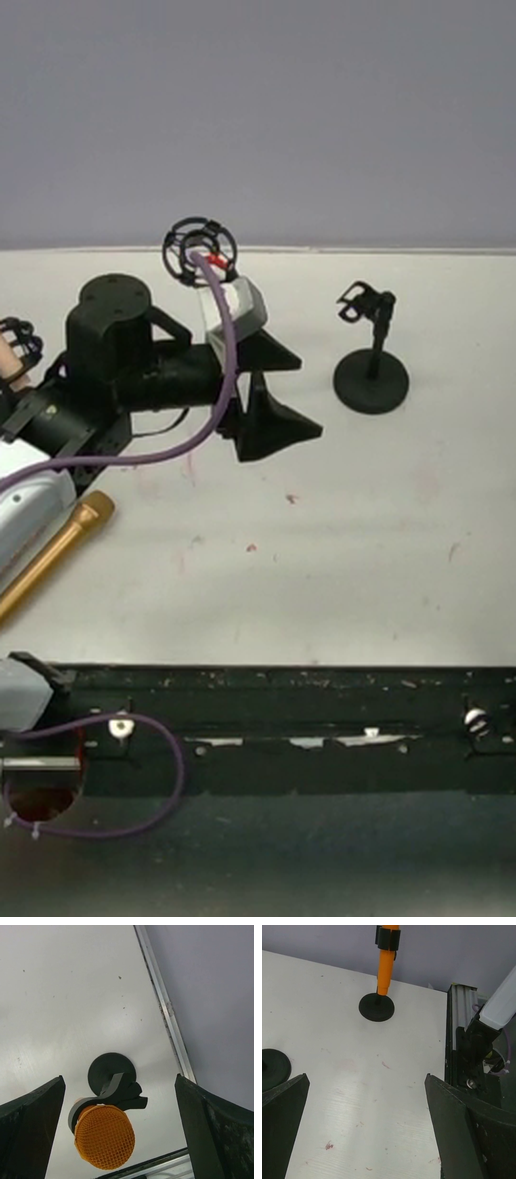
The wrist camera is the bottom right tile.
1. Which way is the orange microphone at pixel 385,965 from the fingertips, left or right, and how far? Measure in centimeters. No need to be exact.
right: 3
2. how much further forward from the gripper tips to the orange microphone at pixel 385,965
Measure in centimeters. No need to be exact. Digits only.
37
